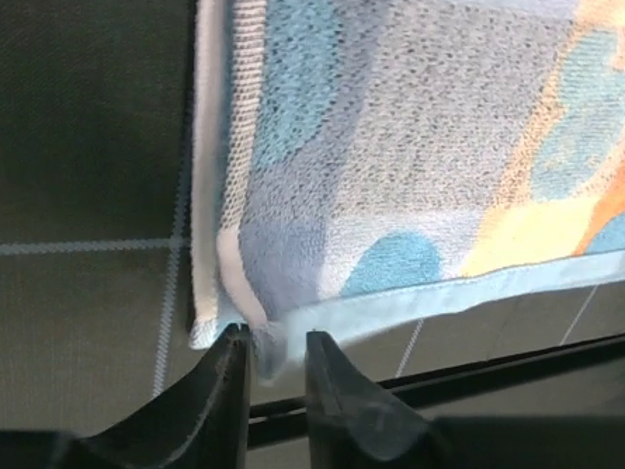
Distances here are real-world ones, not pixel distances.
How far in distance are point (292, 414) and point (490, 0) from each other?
156mm

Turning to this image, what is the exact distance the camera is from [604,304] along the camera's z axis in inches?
11.20

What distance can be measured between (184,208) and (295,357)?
69mm

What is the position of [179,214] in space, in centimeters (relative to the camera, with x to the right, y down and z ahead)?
(-3.5, -0.5, 14.4)

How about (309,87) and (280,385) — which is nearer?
(309,87)

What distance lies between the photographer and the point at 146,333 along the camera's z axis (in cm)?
15.9

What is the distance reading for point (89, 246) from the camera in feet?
0.449

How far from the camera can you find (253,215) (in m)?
0.145

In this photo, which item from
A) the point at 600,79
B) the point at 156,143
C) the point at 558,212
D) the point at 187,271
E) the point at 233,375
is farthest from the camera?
the point at 558,212

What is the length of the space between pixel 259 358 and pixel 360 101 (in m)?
0.088

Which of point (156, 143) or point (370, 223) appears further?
point (370, 223)

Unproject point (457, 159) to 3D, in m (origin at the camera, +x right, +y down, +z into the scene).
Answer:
(0.043, -0.022, 0.168)

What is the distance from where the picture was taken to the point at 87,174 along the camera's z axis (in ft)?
0.418

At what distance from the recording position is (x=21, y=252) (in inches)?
5.08

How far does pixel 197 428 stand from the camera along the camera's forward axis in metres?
0.078

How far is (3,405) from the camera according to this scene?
14.8cm

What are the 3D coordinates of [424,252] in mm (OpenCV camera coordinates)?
(37, 6, 183)

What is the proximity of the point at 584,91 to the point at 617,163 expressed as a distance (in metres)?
0.045

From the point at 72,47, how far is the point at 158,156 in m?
0.031

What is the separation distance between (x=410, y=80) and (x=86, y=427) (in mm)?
140

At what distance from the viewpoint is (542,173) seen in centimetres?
19.1

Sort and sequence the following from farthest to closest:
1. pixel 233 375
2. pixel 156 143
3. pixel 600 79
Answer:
pixel 600 79 → pixel 156 143 → pixel 233 375

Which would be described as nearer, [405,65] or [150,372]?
[405,65]
